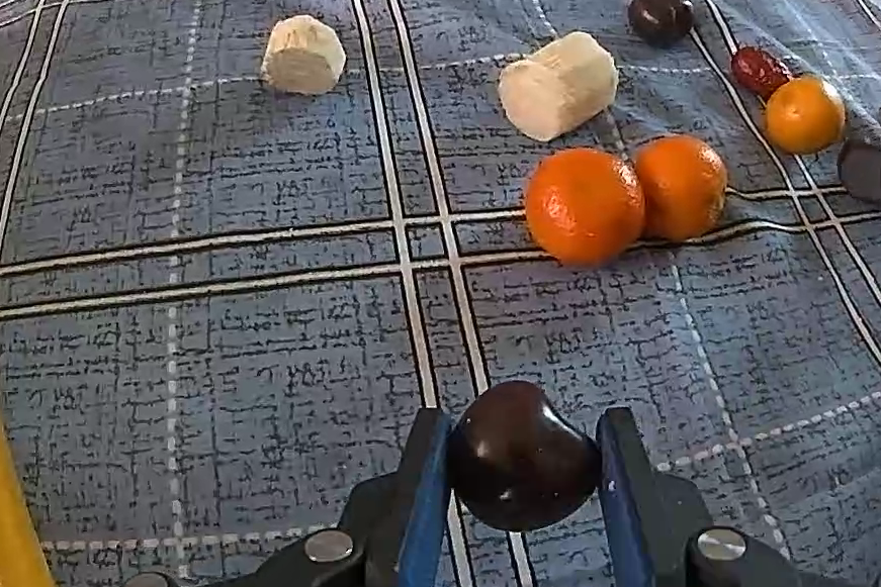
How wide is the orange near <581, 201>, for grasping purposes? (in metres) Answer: Measured across, the orange near <581, 201> comes to 0.035 metres.
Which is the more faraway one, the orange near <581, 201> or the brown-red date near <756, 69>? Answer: Given the orange near <581, 201> and the brown-red date near <756, 69>, the farther one from the lens is the brown-red date.
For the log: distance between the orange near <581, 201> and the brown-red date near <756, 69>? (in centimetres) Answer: A string stretched from the orange near <581, 201> to the brown-red date near <756, 69> would measure 13.3 centimetres.
